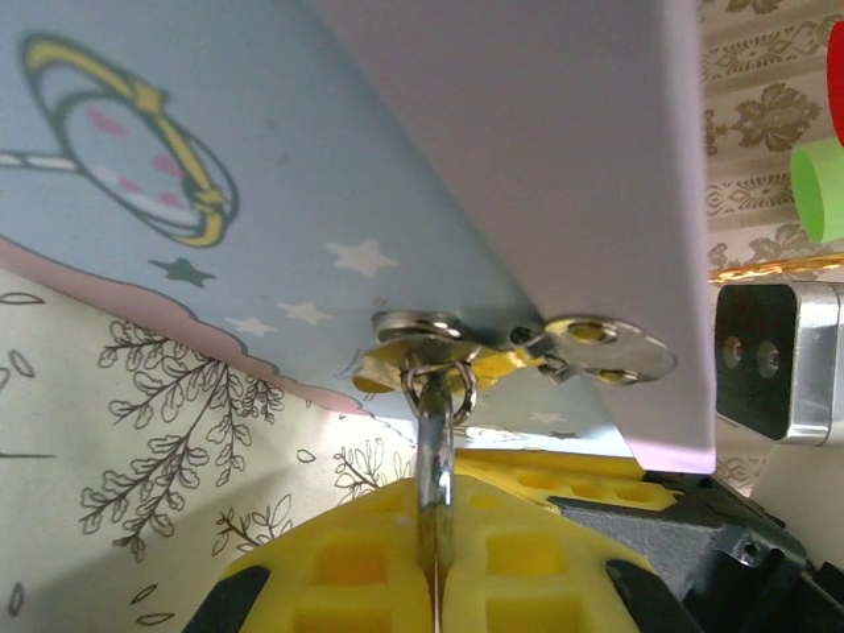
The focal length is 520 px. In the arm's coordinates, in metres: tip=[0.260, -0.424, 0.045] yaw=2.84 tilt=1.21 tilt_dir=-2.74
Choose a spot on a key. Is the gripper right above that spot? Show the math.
Key: at (434, 455)
Spot straight below the gripper: (312, 496)
Offset right in the picture ≈ -0.023 m (measured in the arm's xy plane; from this camera angle, the point appears right of the landing spot)
Offset up in the picture ≈ 0.011 m
Picture right, in the arm's axes = (cos(yaw), sin(yaw)) = (cos(2.84), sin(2.84)) = (-0.955, 0.297)
Picture up, in the arm's axes = (-sin(yaw), cos(yaw)) = (-0.297, -0.955)
Move = offset right * picture right + offset up * picture up = -0.023 * (-0.955, 0.297) + 0.011 * (-0.297, -0.955) = (0.019, -0.017) m
Goal = tip + move = (0.260, -0.424) + (0.019, -0.017) = (0.279, -0.441) m
Distance to move = sqrt(0.019^2 + (-0.017)^2) = 0.025 m
Lined up (within 0.02 m)? 0.025 >= 0.02, so no
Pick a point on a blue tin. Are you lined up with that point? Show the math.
Blue tin: at (265, 158)
Spot straight below the gripper: (312, 496)
Offset right in the picture ≈ -0.057 m
Offset up in the picture ≈ 0.038 m
Picture right, in the arm's axes = (cos(yaw), sin(yaw)) = (cos(2.84), sin(2.84)) = (-0.955, 0.297)
Picture up, in the arm's axes = (-sin(yaw), cos(yaw)) = (-0.297, -0.955)
Move = offset right * picture right + offset up * picture up = -0.057 * (-0.955, 0.297) + 0.038 * (-0.297, -0.955) = (0.043, -0.053) m
Goal = tip + move = (0.260, -0.424) + (0.043, -0.053) = (0.303, -0.477) m
Distance to move = sqrt(0.043^2 + (-0.053)^2) = 0.068 m
Lined up (within 0.02 m)? 0.068 >= 0.02, so no
